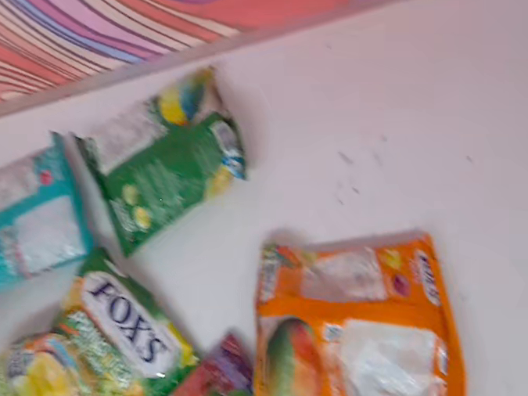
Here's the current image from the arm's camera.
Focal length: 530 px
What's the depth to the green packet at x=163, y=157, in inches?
Approximately 19.0 inches
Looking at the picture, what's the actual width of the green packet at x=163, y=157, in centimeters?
Approximately 13.8 centimeters
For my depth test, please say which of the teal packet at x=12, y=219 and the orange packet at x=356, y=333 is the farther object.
The teal packet
